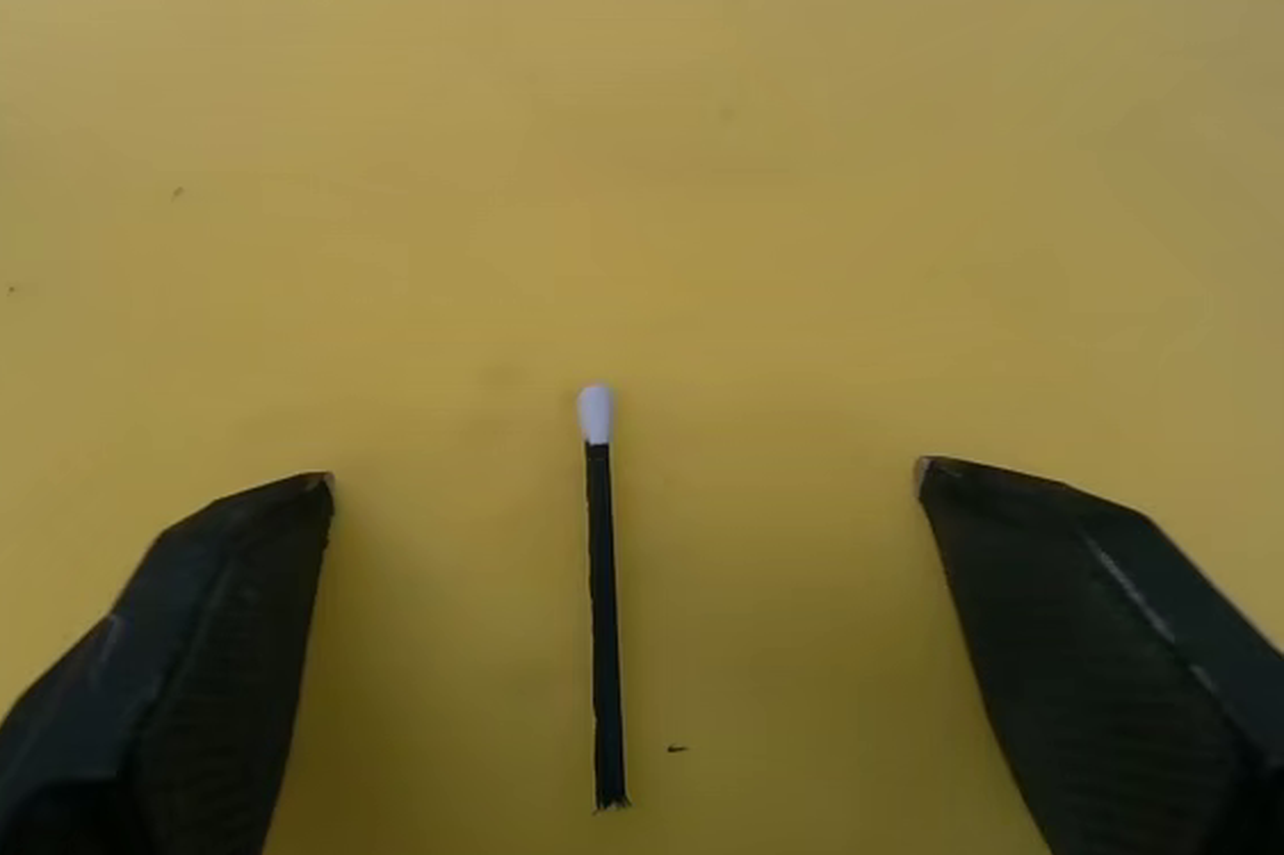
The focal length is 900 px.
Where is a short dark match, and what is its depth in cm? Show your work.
Pixel: (600, 614)
Edges: (594, 386), (611, 807)
Span in the image = sqrt((611 - 594)^2 + (807 - 386)^2) = 421 px
Real span ≈ 4.6 cm
Distance = focal length * real span / span in the image = 900 * 4.6 / 421 = 9.8 cm
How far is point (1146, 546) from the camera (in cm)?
7.1
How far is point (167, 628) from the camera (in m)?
0.065
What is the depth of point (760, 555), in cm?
10.2
